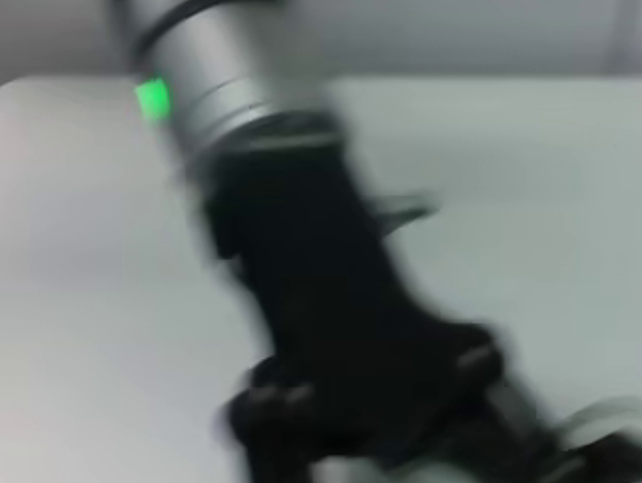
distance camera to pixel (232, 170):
0.345 metres
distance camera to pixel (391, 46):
0.727 metres
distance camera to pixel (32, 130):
0.669 metres
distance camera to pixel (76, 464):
0.493 metres
